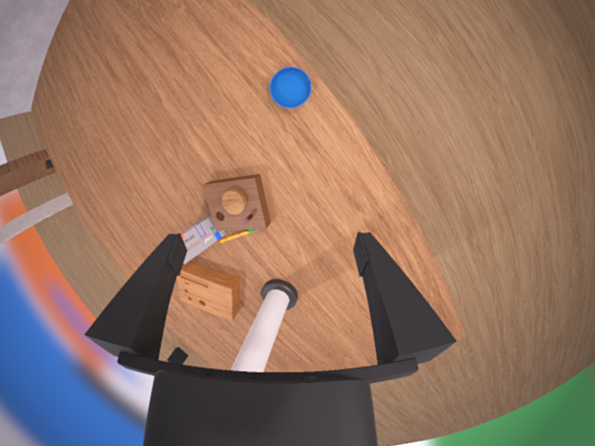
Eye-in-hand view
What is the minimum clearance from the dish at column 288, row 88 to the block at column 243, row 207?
~13.9 centimetres
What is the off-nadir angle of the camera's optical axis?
~29°
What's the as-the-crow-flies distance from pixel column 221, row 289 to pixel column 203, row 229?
~15.9 centimetres
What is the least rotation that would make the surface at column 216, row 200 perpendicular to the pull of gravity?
~0°
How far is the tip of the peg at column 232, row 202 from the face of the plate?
~1.1 centimetres
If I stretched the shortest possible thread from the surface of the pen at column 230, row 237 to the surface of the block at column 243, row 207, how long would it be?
~0.9 centimetres
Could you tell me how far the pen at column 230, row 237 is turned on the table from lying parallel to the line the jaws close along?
~26°
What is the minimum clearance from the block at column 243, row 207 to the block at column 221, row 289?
~14.0 centimetres
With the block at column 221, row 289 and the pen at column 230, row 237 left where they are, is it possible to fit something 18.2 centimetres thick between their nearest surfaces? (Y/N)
N
